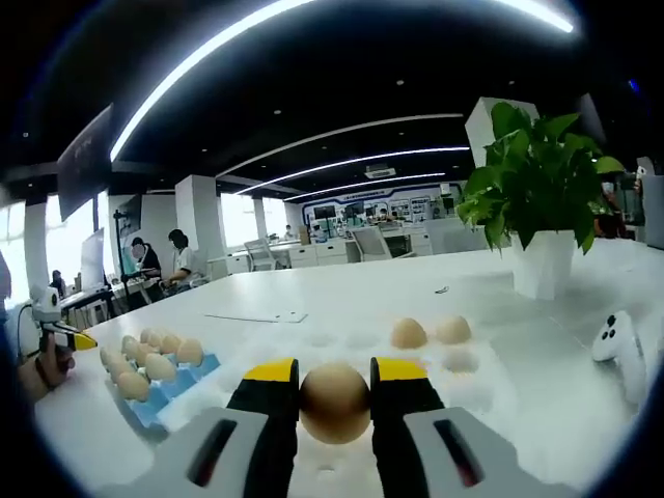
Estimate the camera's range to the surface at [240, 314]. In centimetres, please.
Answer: Approximately 47.2 cm.
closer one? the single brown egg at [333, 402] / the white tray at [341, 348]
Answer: I'd say the single brown egg.
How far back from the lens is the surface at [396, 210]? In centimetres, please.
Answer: That's 509.9 cm.
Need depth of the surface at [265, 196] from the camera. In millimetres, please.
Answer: About 5526 mm from the camera.
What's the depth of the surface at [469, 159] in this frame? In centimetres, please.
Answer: About 416.7 cm.
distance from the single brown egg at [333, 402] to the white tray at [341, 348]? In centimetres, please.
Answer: Around 15.9 cm, point to point.
